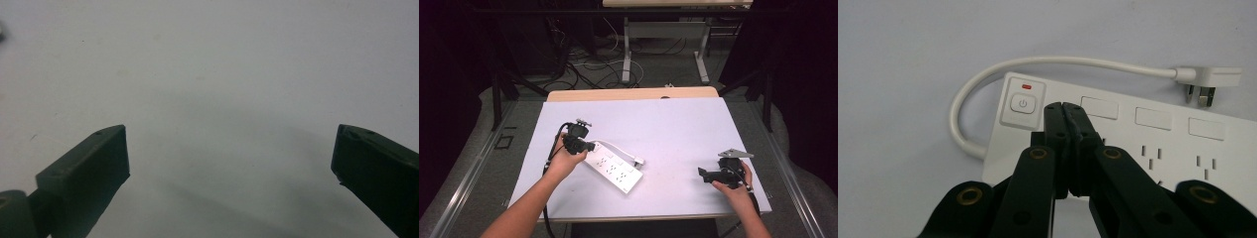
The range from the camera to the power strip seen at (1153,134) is 16 cm.
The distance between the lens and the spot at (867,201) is 16 cm.
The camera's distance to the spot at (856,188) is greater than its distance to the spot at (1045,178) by 10 cm.
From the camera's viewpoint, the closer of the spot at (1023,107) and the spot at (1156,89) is the spot at (1023,107).
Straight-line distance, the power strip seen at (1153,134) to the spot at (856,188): 23 cm.
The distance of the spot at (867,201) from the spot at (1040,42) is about 19 cm.
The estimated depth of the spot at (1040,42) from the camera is 20 cm.
